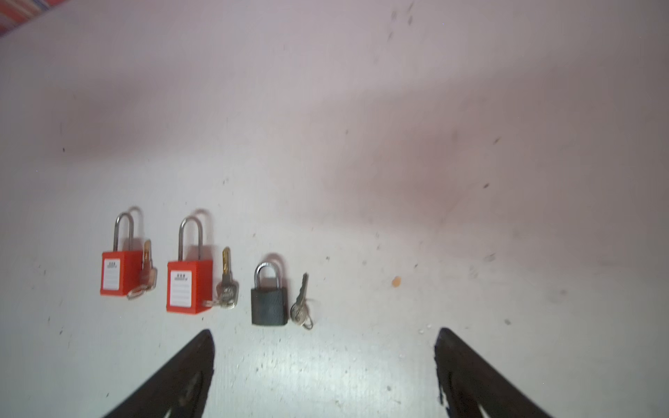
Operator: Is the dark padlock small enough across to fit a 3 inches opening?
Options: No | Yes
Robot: Yes
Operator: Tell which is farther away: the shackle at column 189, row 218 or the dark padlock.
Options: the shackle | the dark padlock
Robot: the shackle
